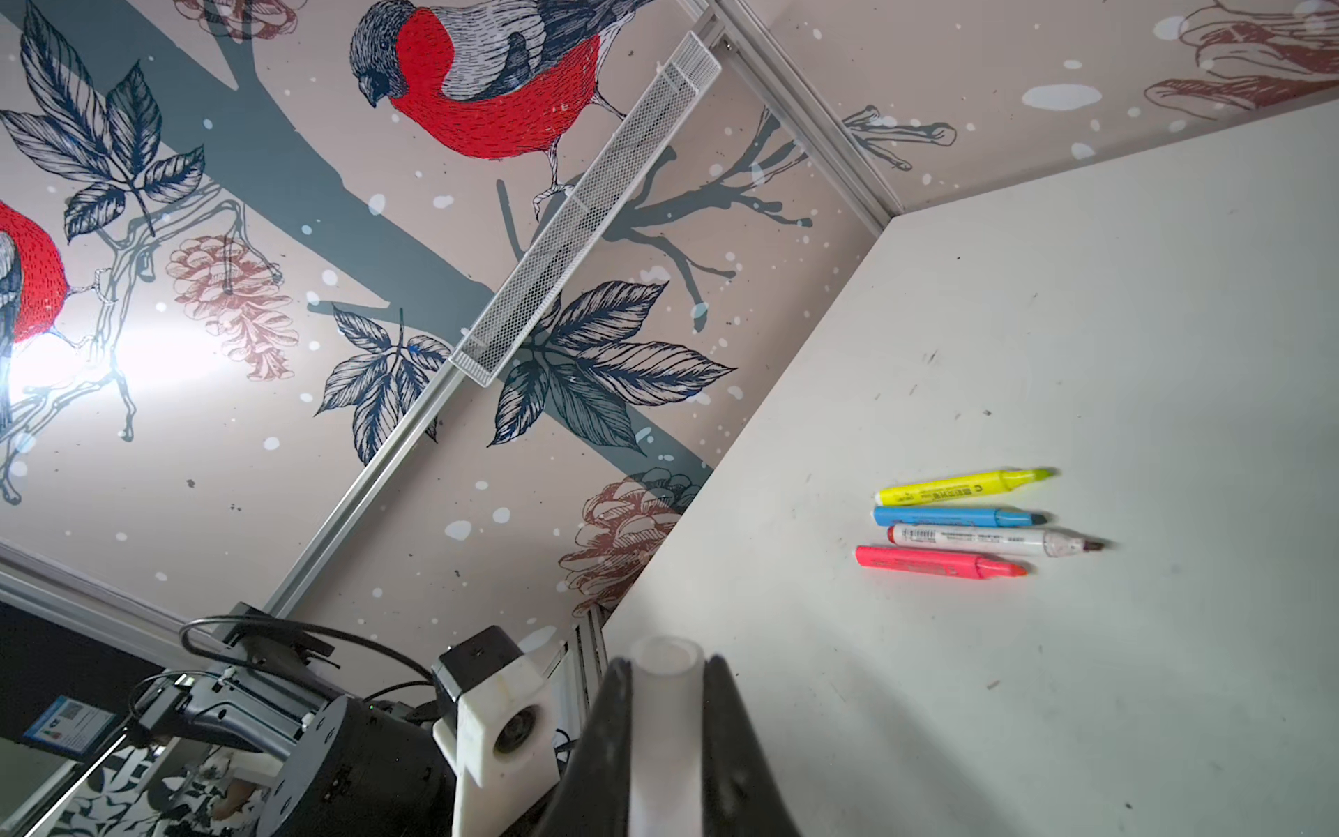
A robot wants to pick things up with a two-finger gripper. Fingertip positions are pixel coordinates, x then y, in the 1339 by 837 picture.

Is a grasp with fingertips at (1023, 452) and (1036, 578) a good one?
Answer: No

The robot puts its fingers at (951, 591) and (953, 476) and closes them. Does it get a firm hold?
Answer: Yes

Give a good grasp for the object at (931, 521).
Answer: [[951, 593], [958, 474]]

